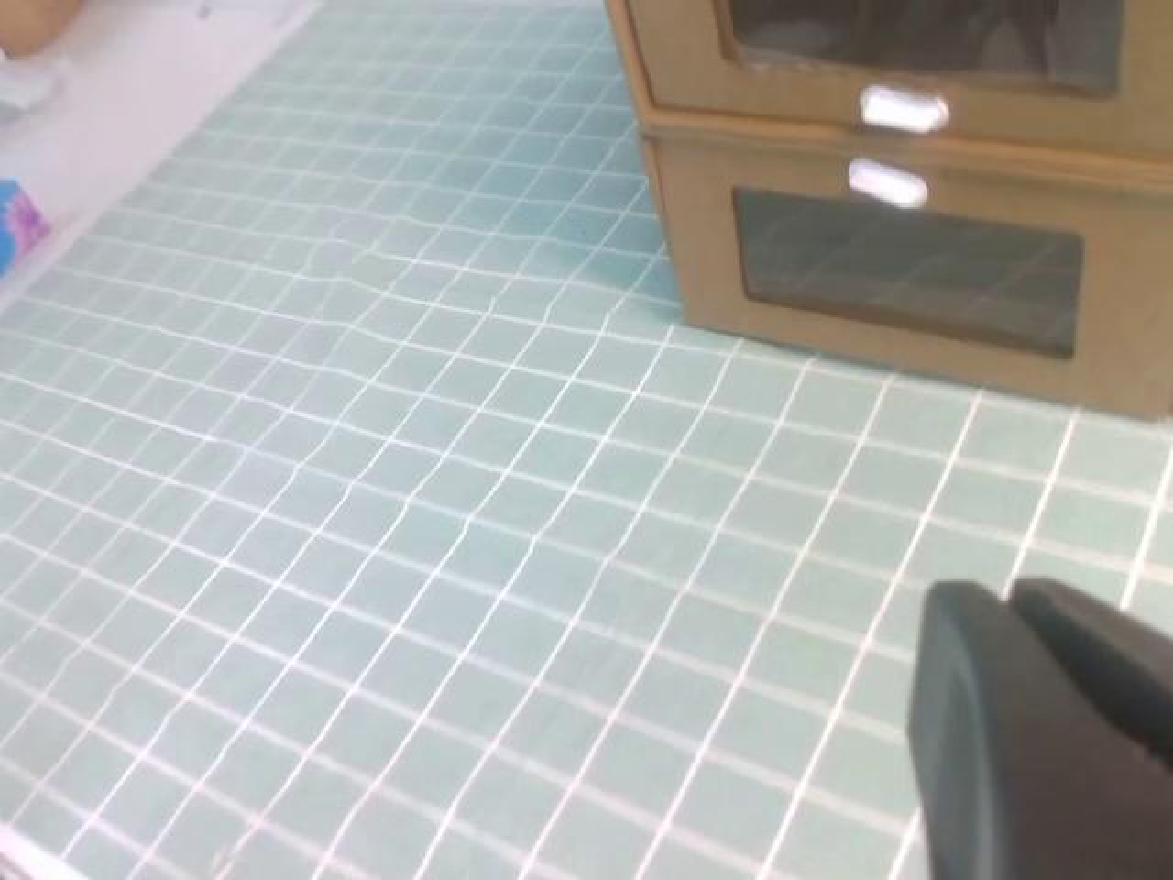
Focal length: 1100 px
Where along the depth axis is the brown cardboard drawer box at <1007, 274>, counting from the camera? It's 51.3 cm away.
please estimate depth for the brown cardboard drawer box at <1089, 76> About 42.2 cm.
